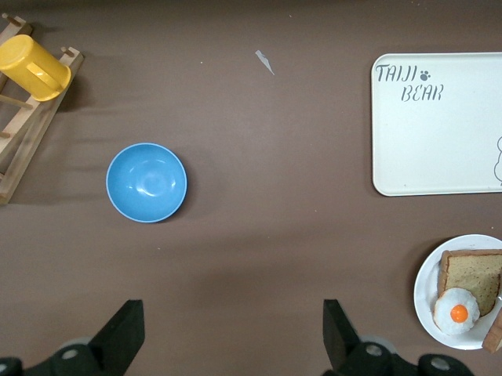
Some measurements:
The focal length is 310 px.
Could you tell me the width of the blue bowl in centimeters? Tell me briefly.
Looks like 13.4 cm.
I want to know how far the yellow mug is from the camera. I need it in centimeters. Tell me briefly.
Maybe 44.1 cm.
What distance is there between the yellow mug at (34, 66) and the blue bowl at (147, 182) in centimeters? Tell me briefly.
Roughly 23.7 cm.
